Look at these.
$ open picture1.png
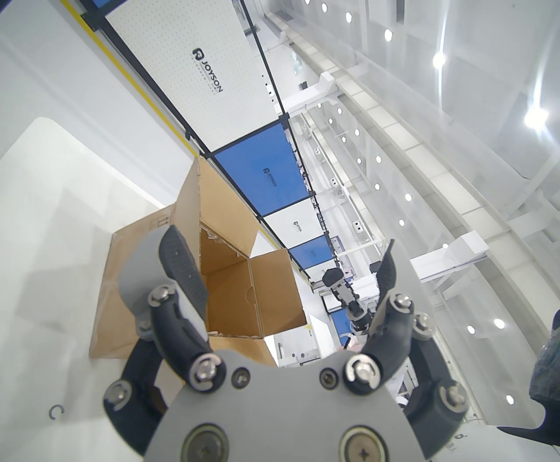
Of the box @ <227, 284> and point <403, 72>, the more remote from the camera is point <403, 72>.
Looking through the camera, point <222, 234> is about 51 cm away.
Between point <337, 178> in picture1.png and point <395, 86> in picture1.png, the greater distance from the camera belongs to point <337, 178> in picture1.png.
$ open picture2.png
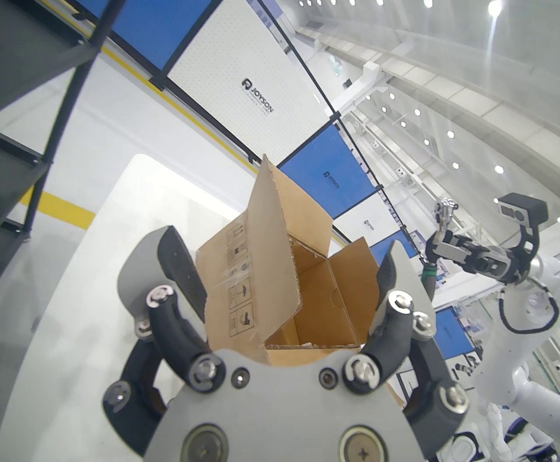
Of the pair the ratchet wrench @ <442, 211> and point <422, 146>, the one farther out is point <422, 146>.
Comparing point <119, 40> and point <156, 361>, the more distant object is point <119, 40>.
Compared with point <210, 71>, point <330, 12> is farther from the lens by 391 cm.
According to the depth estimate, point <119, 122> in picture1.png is 142 cm from the camera.
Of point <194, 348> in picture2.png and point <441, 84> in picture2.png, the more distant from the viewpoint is point <441, 84> in picture2.png.
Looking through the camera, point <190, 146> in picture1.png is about 230 cm away.
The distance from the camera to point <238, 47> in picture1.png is 181 cm.
